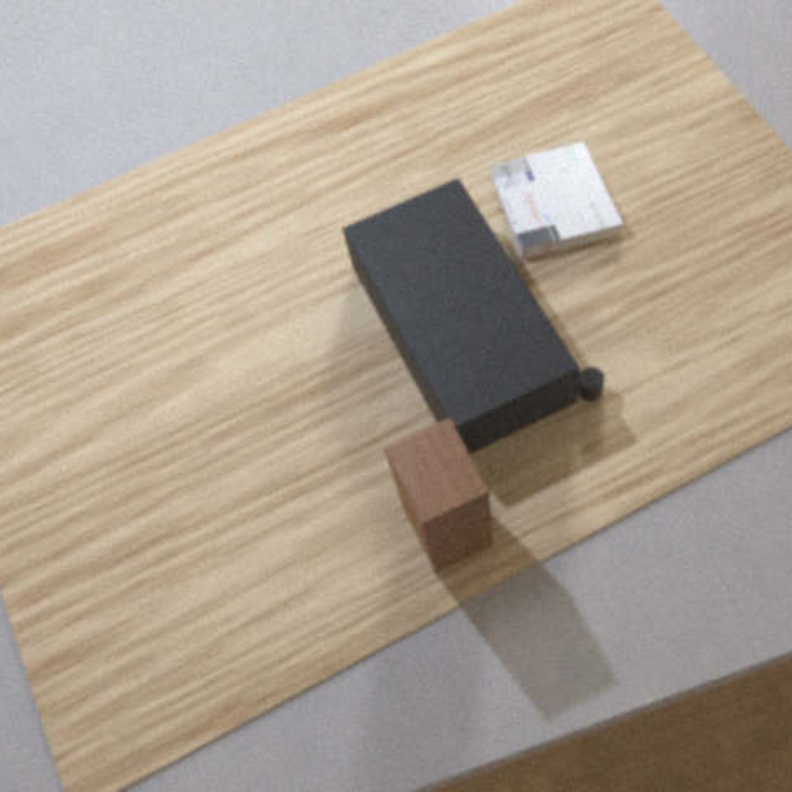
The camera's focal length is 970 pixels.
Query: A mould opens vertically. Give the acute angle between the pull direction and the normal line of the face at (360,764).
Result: About 0 degrees
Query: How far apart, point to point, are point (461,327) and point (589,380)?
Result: About 90 millimetres
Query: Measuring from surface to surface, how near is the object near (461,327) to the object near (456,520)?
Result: About 13 millimetres
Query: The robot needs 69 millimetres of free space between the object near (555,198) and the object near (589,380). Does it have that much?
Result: Yes
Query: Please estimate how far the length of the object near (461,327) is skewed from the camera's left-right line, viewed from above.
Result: About 65 degrees
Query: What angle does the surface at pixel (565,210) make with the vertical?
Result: About 82 degrees
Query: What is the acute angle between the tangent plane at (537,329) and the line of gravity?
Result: About 90 degrees
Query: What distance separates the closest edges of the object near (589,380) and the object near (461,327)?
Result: About 4 millimetres
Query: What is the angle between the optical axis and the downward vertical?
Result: About 27 degrees
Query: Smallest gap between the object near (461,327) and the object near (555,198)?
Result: About 22 millimetres
